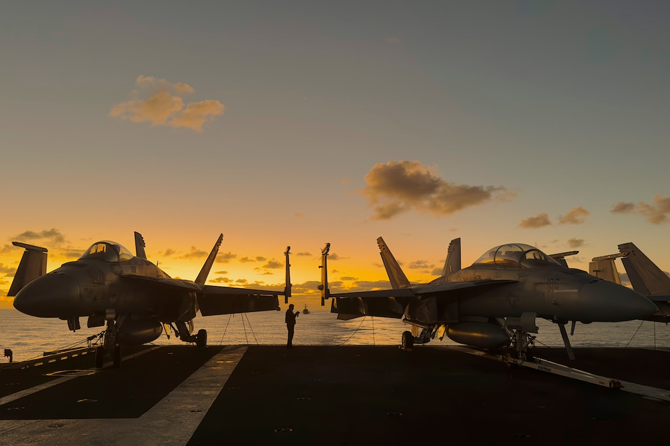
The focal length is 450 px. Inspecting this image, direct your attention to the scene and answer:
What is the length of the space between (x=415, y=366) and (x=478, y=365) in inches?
81.1

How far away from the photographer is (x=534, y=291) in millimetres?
11930

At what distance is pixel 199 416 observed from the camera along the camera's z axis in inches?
287

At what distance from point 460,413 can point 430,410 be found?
49cm

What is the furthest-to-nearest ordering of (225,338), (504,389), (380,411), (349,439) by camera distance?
1. (225,338)
2. (504,389)
3. (380,411)
4. (349,439)

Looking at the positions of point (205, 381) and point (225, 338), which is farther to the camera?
point (225, 338)

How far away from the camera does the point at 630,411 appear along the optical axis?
762 centimetres

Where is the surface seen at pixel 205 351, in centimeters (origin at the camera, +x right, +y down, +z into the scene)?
(-522, 519, 1816)

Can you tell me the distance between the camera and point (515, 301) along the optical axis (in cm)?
1245

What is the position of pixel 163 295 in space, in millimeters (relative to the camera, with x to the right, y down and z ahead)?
(-6098, 2584, 16016)

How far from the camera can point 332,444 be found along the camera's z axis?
18.9 ft

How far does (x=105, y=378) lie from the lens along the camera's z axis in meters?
11.2

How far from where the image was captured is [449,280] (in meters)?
16.2

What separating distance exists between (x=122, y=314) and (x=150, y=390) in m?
5.31

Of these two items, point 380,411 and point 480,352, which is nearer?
point 380,411

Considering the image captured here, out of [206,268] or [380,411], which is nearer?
[380,411]

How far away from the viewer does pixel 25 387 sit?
9.95 metres

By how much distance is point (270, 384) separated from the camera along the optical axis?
10227 millimetres

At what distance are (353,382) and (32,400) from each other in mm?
6521

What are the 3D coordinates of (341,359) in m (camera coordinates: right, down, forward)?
(0.22, 4.60, 15.15)

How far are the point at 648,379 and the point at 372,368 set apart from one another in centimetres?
709

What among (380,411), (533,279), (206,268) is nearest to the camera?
(380,411)

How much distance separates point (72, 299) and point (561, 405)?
11.4 meters
